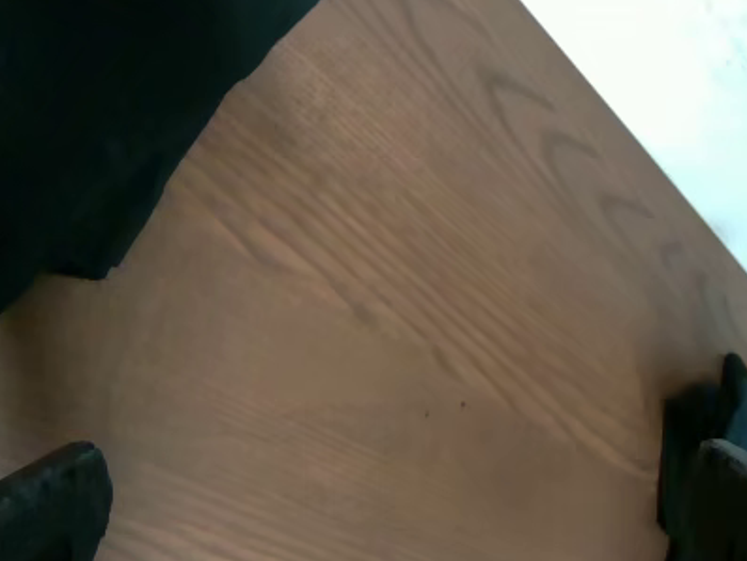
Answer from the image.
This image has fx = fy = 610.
<question>Is the black garment at (25, 48) left or right of the gripper, and by how much in cm? Round it. Don't use digits.</question>
<answer>left by fifteen centimetres</answer>
<question>How far is the black garment at (25, 48) in front of your fingers, counting only the direction they point in cm? Round it. Don't use digits.</question>
<answer>eighteen centimetres</answer>
<question>Self-check: in my camera frame, up or down to aim at the black garment at (25, 48)?</question>
<answer>up</answer>
